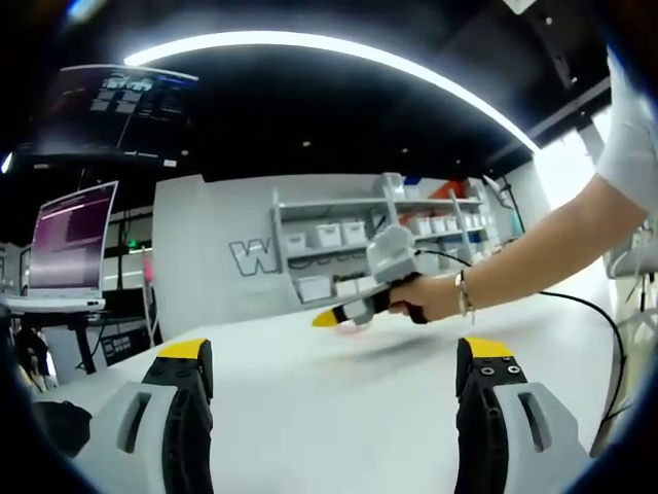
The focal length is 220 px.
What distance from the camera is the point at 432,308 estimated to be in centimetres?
27.5

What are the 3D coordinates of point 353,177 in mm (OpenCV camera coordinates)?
(355, -1207, 3724)

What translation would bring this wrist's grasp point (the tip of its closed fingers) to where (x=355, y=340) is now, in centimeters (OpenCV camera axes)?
(4.6, 13.6, 28.0)

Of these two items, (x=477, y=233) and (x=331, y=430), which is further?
(x=477, y=233)

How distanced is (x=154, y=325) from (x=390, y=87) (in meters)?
3.949

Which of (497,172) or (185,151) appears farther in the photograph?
(497,172)

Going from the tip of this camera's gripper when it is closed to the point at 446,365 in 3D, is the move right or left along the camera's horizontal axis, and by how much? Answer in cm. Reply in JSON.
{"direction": "right", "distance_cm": 12.8}

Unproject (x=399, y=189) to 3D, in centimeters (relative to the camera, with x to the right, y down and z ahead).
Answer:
(102.5, -86.5, 319.6)

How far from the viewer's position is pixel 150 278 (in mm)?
1918

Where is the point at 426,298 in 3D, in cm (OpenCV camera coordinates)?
(12.9, 7.3, 27.7)

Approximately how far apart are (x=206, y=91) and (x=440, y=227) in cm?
378.8

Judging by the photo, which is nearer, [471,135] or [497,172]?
[471,135]

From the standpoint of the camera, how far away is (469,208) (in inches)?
154.02

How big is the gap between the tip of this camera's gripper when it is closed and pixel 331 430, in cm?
9.6

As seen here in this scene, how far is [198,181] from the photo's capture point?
2620 millimetres

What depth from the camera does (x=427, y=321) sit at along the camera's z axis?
0.295m

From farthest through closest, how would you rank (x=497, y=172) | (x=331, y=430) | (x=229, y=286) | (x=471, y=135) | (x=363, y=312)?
1. (x=497, y=172)
2. (x=471, y=135)
3. (x=229, y=286)
4. (x=363, y=312)
5. (x=331, y=430)

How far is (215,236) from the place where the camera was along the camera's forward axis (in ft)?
8.528

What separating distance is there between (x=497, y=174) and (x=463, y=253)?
314.6 centimetres

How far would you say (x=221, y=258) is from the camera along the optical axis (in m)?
2.577

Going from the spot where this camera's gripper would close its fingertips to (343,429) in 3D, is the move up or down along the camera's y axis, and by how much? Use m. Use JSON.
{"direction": "down", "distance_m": 0.093}

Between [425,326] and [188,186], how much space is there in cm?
325.7

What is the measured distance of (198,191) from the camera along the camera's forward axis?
259.5cm

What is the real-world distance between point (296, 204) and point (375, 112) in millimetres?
1573

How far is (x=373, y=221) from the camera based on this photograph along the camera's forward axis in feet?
11.433

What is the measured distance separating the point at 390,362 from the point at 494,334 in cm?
14.7

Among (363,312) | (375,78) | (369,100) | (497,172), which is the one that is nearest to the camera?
(363,312)
